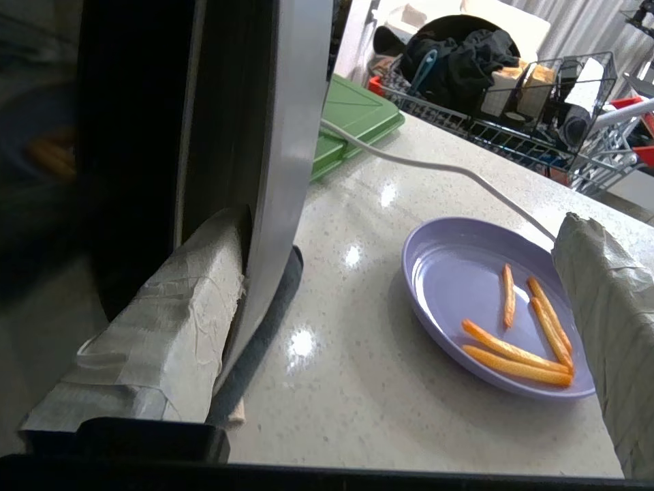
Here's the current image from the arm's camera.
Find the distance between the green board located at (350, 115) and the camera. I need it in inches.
21.1 in
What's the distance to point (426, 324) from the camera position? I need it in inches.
12.8 in
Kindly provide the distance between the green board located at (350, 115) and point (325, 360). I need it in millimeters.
330 mm
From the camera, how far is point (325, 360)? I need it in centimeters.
30.9 cm
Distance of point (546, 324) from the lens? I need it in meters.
0.370 m
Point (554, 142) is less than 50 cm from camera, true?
nope
